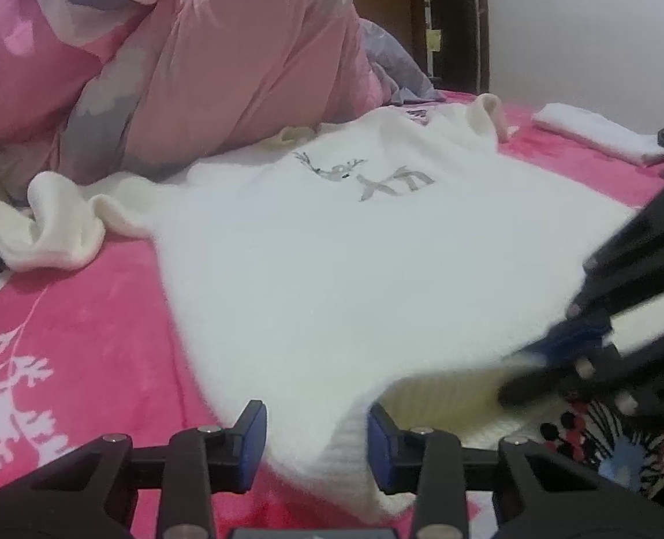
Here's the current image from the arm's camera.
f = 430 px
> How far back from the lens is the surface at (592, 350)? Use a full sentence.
The surface at (592, 350) has a depth from the camera of 15.1 cm.
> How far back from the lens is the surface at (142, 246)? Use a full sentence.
The surface at (142, 246) has a depth from the camera of 39.5 cm.
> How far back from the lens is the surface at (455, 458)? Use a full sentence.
The surface at (455, 458) has a depth from the camera of 8.5 cm.
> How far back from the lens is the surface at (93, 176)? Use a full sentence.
The surface at (93, 176) has a depth from the camera of 53.3 cm.
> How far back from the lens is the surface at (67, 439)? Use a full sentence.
The surface at (67, 439) has a depth from the camera of 18.3 cm.
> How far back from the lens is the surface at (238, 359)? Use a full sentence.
The surface at (238, 359) has a depth from the camera of 22.6 cm.
